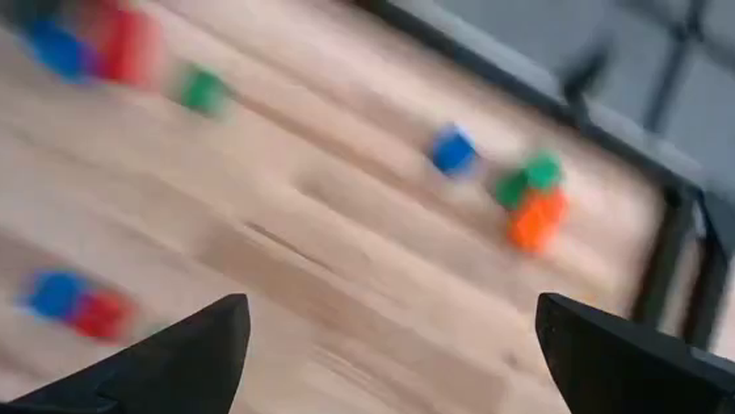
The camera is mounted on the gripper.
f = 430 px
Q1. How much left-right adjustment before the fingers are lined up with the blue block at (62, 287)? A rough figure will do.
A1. left by 9 in

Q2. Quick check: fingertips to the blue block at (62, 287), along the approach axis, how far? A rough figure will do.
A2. 7 in

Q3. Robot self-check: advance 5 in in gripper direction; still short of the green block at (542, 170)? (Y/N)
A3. Y

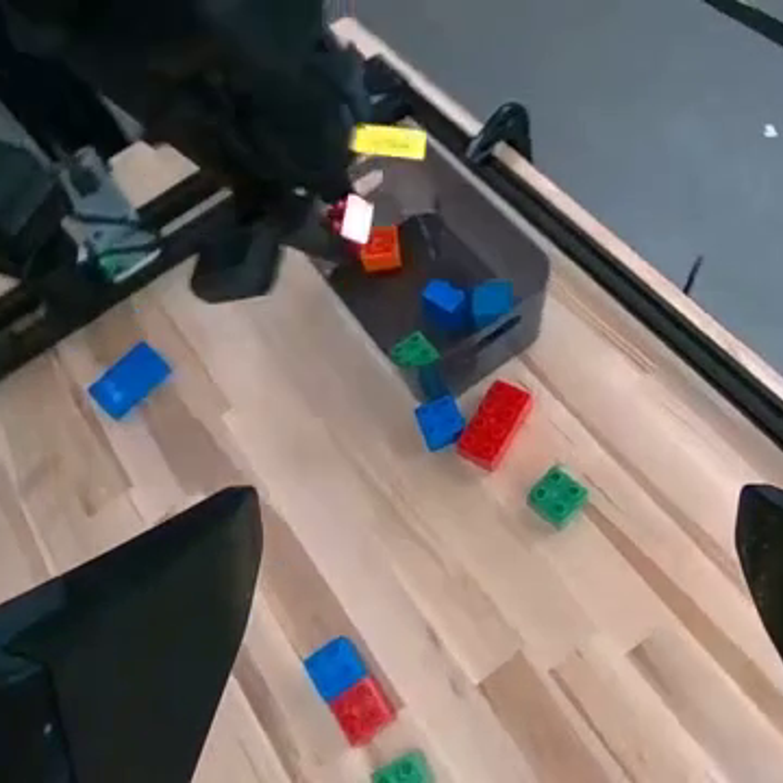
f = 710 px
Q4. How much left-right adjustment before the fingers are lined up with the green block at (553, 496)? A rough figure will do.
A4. right by 3 in

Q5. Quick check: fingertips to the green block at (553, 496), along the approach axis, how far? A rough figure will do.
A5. 14 in

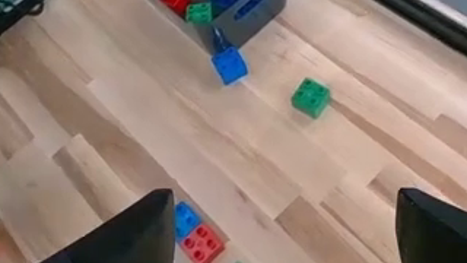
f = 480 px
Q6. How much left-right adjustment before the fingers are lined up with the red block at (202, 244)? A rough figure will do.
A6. left by 2 in

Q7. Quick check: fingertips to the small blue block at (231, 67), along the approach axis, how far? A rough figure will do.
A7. 17 in

